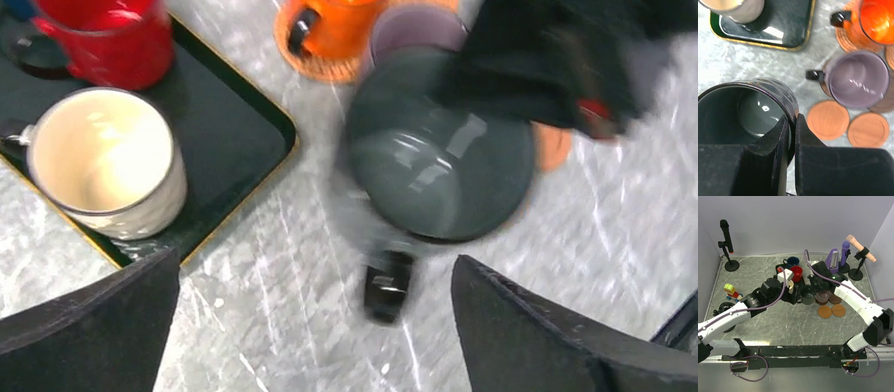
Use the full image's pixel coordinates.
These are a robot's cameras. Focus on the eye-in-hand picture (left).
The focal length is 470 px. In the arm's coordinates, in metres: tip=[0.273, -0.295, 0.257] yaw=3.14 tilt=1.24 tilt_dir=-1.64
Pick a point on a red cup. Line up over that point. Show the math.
Red cup: at (96, 7)
Spot straight below the gripper: (268, 329)
Offset right in the image ≈ -0.157 m
Offset up in the image ≈ 0.247 m
Image right, in the arm's axes = (cos(yaw), sin(yaw)) = (cos(3.14), sin(3.14)) = (-1.000, 0.002)
Image up, in the arm's axes = (-sin(yaw), cos(yaw)) = (-0.002, -1.000)
Move = offset right × image right + offset up × image up = -0.157 × (-1.000, 0.002) + 0.247 × (-0.002, -1.000) = (0.157, -0.247) m
Goal = tip + move = (0.273, -0.295) + (0.157, -0.247) = (0.430, -0.542) m
Distance to move = √(0.157² + (-0.247)²) = 0.293 m
Already lined up (within 0.02 m)? 0.293 ≥ 0.02, so no
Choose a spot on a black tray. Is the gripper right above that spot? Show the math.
Black tray: at (228, 121)
Spot straight below the gripper: (268, 329)
Offset right in the image ≈ -0.045 m
Offset up in the image ≈ 0.174 m
Image right, in the arm's axes = (cos(yaw), sin(yaw)) = (cos(3.14), sin(3.14)) = (-1.000, 0.002)
Image up, in the arm's axes = (-sin(yaw), cos(yaw)) = (-0.002, -1.000)
Move = offset right × image right + offset up × image up = -0.045 × (-1.000, 0.002) + 0.174 × (-0.002, -1.000) = (0.045, -0.174) m
Goal = tip + move = (0.273, -0.295) + (0.045, -0.174) = (0.318, -0.469) m
Distance to move = √(0.045² + (-0.174)²) = 0.180 m
Lined up (within 0.02 m)? 0.180 ≥ 0.02, so no
